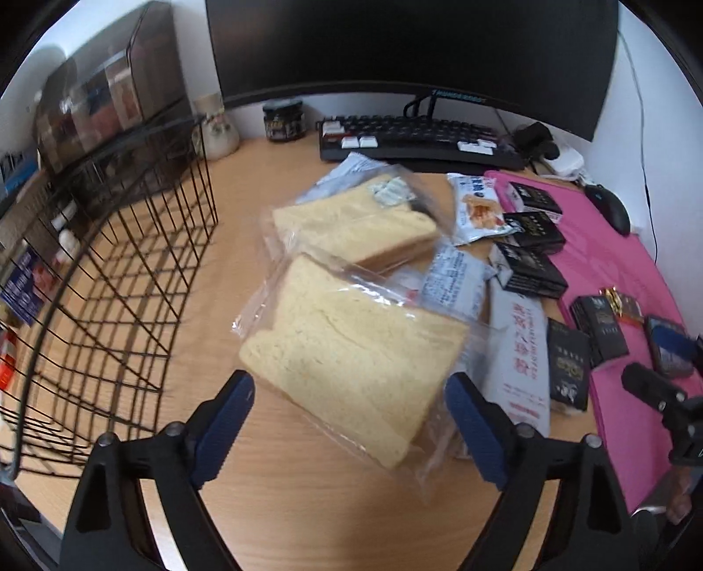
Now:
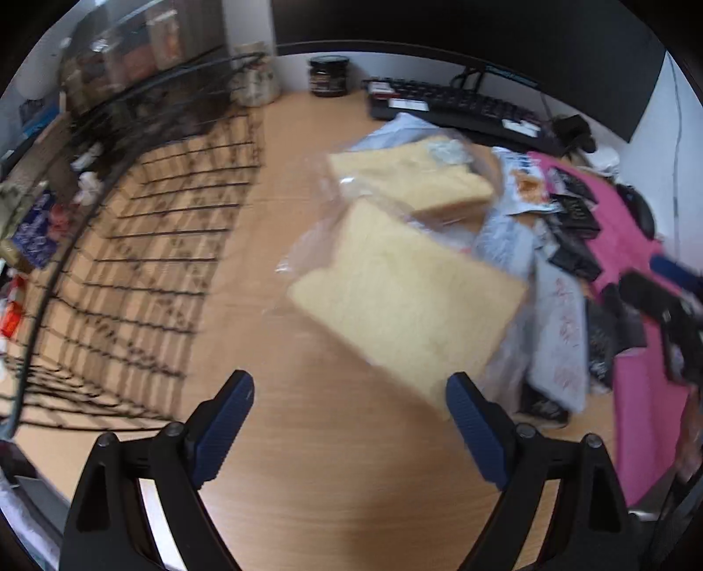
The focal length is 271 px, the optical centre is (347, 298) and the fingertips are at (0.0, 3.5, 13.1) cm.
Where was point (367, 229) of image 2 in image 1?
[304, 287]
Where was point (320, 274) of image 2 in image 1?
[264, 334]
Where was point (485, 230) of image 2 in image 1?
[432, 269]
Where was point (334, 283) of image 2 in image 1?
[275, 342]
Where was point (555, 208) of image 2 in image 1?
[511, 229]
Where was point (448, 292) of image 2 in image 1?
[382, 345]
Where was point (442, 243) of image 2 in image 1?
[373, 296]
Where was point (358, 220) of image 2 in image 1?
[295, 278]
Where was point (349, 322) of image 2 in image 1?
[291, 380]
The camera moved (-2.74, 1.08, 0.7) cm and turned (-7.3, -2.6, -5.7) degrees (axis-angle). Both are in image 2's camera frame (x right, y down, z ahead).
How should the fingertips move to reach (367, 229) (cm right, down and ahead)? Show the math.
Match in image 1: (304, 287)
Lens distortion: small
Without the rotation = (304, 287) rotated by (7.3, 2.6, 5.7) degrees = (319, 249)
Disparity in x = 319 - 367 = -48 px
Pixels from centre = 319 - 347 = -28 px
Depth = (focal length · move right - pixels from centre · move ahead) / disparity = (271 · (-2.74) - (-28) · 0.7) / (-48) = (-742.54 - (-19.6)) / (-48) = -722.94 / (-48) = 15.1 cm
Right of the camera ≈ 1.1 cm
Down from the camera ≈ -4.0 cm
From the fingertips = (right, down, depth) - fingertips = (1.1, -4.0, 15.1) - (0.0, 3.5, 13.1) = (1.1, -7.5, 2.0) cm
Between the fingers? no
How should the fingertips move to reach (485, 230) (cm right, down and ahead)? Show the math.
Match in image 1: (432, 269)
Lens distortion: too large to triangulate
Depth ≈ 16.5 cm
Right of the camera ≈ 9.5 cm
Down from the camera ≈ -4.7 cm
From the fingertips = (right, down, depth) - fingertips = (9.5, -4.7, 16.5) - (0.0, 3.5, 13.1) = (9.5, -8.2, 3.4) cm
Between the fingers? no
